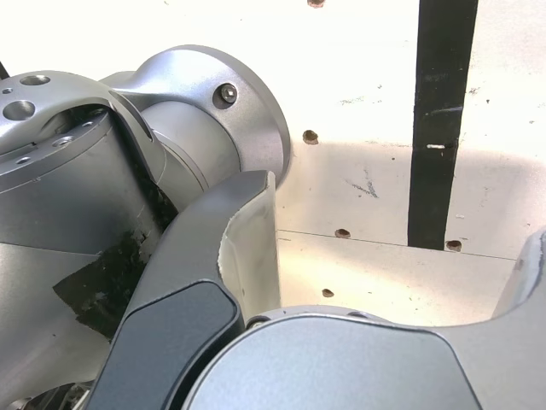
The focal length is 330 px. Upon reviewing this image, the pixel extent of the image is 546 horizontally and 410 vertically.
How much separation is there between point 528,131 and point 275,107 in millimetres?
115

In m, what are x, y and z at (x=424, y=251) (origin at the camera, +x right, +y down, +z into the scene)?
(0.094, 0.028, 0.202)

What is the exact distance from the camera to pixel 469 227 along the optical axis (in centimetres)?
18.0

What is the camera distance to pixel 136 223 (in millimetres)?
118

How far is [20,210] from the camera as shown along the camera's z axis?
0.298 feet

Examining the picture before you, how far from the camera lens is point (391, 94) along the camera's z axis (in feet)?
0.502

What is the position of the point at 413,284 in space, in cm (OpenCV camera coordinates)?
(9.6, 5.3, 22.2)

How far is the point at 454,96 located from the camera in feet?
0.472

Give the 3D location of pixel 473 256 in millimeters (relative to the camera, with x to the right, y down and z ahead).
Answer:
(117, 30, 191)

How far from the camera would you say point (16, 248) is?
9.4 centimetres

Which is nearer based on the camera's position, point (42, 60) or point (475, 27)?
point (475, 27)

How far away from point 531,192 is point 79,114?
193mm

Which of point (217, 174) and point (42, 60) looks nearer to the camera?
point (217, 174)

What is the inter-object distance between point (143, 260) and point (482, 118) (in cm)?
15.3

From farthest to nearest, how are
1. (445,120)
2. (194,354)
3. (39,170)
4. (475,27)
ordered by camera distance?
1. (445,120)
2. (475,27)
3. (39,170)
4. (194,354)

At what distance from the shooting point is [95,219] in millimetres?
105

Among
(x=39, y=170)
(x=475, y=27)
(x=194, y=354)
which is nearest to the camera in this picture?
(x=194, y=354)

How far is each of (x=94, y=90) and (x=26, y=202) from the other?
0.040 meters

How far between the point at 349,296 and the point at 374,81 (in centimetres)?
16.4

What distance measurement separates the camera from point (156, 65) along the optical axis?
0.567 ft

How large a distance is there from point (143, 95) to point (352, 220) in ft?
0.458

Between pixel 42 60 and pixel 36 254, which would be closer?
pixel 36 254

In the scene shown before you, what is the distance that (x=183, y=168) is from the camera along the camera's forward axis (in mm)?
143
